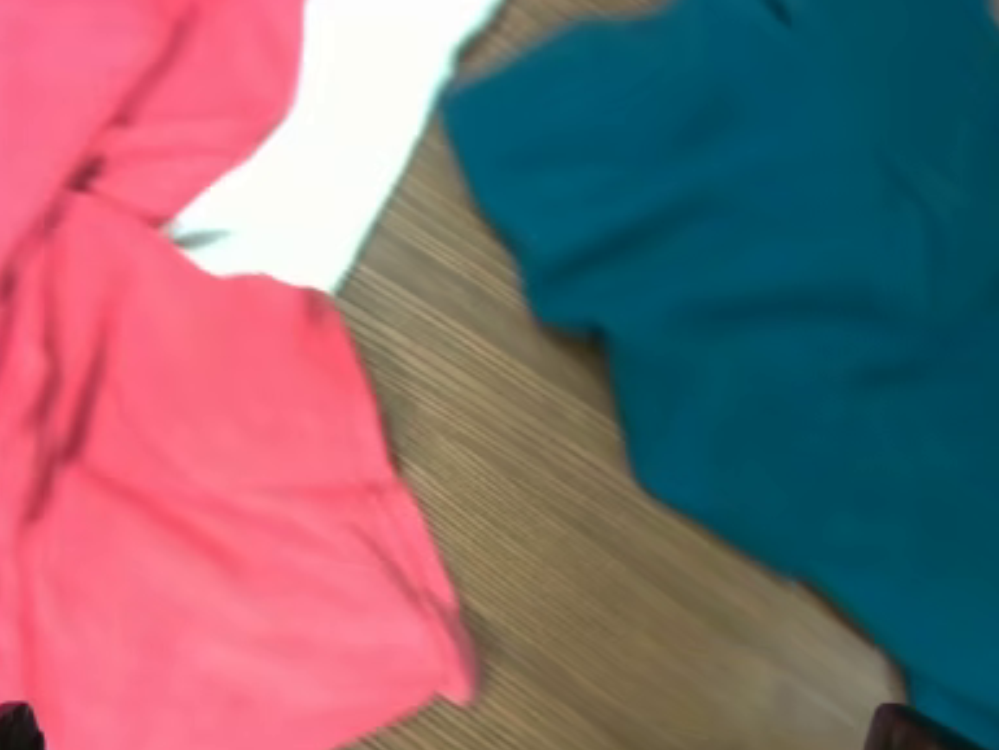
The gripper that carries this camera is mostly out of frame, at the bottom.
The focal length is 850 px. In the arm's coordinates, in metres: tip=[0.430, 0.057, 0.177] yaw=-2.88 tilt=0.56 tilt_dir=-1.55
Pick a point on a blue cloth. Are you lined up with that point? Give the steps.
Blue cloth: at (797, 188)
Going straight down, the gripper lands at: (375, 600)
Offset right in the picture ≈ 0.130 m
Offset up in the picture ≈ 0.133 m
Picture right, in the arm's axes = (cos(yaw), sin(yaw)) = (cos(-2.88), sin(-2.88)) = (-0.966, -0.259)
Picture up, in the arm's axes = (-sin(yaw), cos(yaw)) = (0.259, -0.966)
Move = offset right × picture right + offset up × picture up = 0.130 × (-0.966, -0.259) + 0.133 × (0.259, -0.966) = (-0.091, -0.162) m
New position = tip + move = (0.430, 0.057) + (-0.091, -0.162) = (0.339, -0.105) m
Length of the move = √((-0.091)² + (-0.162)²) = 0.186 m
Lined up (within 0.02 m)? 0.186 ≥ 0.02, so no
